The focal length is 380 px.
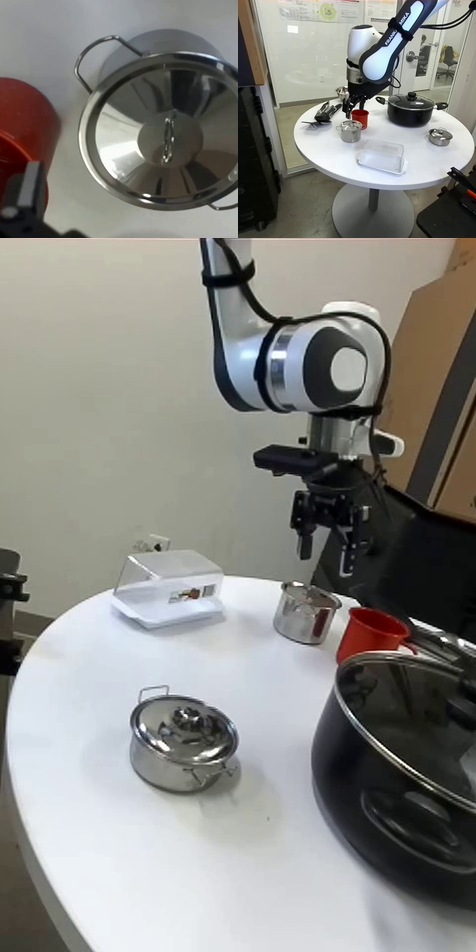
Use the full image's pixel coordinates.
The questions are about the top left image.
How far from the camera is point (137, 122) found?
0.209m

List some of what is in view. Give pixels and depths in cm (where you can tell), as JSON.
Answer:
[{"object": "pot wall", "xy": [170, 41]}, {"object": "red mug", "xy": [6, 101], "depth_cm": 23.7}, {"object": "lid", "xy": [188, 136], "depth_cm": 21.0}]

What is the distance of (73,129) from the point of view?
0.954 feet

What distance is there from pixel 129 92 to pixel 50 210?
0.577ft

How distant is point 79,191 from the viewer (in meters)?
0.319

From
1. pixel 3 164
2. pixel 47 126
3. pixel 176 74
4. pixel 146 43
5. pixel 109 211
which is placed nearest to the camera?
pixel 176 74

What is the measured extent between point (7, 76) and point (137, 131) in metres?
0.117

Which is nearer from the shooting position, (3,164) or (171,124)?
(171,124)

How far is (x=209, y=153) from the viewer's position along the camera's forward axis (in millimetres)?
214

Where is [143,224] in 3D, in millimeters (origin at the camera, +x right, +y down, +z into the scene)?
(22, 94, 333)

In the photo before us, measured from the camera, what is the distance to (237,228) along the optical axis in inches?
12.93

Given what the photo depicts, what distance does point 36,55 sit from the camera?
10.36 inches

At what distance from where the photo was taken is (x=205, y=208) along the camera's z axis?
1.051ft

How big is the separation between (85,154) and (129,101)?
0.137ft

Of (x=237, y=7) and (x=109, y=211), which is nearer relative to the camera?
(x=237, y=7)

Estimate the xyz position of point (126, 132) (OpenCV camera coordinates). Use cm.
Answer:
(0.4, 0.8, 21.1)

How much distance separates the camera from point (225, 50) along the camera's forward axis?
0.845 feet
